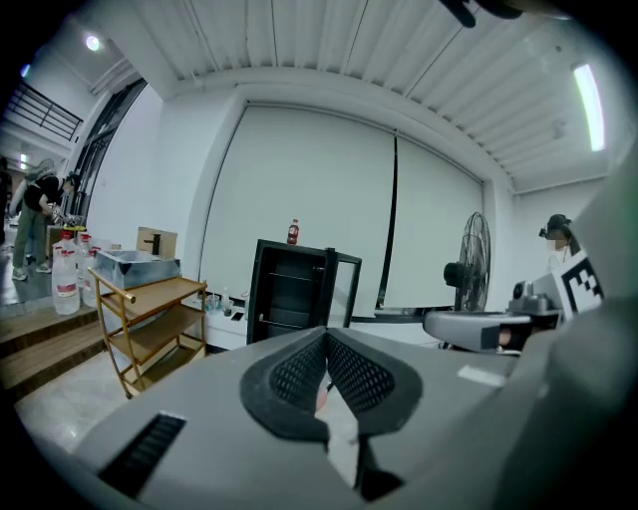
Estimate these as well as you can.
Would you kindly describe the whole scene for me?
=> The photo shows a bright indoor space with white walls, large pale blinds and a ribbed white ceiling, seen through a fisheye lens above a grey gripper. A tiered wooden cart holding a metal basin stands on the left near some large clear bottles, and a black cabinet with its door open sits in the middle with a red-labelled bottle on top. A fan stands to the right, and people can be seen at both sides of the room.
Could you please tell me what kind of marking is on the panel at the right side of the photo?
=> A black-and-white square marker pattern
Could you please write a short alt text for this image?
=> A wide-angle view from a gripper shows a white room with a small open black cabinet, a wooden cart and a standing fan.
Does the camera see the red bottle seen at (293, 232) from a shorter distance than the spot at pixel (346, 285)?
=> Yes.
